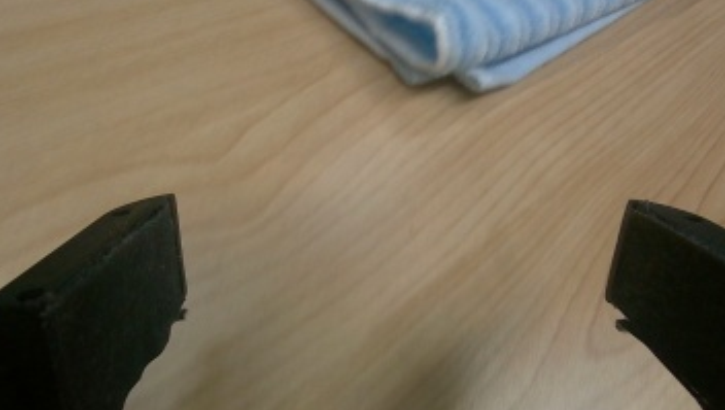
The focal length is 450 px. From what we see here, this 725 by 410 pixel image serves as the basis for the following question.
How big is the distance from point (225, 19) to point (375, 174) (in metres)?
0.096

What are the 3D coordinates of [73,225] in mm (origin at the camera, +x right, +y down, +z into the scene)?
(-83, 6, 126)

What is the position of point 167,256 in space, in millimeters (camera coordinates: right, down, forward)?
(-36, 9, 81)

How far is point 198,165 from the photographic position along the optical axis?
14.4 cm

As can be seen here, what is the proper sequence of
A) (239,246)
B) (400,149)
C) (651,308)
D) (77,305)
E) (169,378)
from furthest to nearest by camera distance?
(400,149) > (239,246) > (169,378) > (651,308) > (77,305)

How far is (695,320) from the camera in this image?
7.2 centimetres

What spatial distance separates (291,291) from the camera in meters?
0.127

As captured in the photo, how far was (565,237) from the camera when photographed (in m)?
0.153

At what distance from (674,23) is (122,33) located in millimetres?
275

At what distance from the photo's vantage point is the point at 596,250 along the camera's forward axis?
15.2 centimetres

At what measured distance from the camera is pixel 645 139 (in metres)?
0.188

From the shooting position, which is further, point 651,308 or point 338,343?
point 338,343

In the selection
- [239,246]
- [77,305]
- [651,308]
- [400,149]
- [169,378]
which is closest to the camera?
[77,305]

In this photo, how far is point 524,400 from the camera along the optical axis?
121 mm

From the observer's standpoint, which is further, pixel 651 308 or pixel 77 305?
pixel 651 308

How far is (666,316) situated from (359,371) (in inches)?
2.81

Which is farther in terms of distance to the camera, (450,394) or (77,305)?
(450,394)

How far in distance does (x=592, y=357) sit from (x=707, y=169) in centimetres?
10.9

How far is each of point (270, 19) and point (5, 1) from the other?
102 millimetres

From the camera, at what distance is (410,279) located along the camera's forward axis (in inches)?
5.31

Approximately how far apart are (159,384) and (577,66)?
209 mm

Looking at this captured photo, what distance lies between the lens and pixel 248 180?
0.144 meters

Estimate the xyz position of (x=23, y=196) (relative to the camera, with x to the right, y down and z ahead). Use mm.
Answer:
(-99, -2, 128)
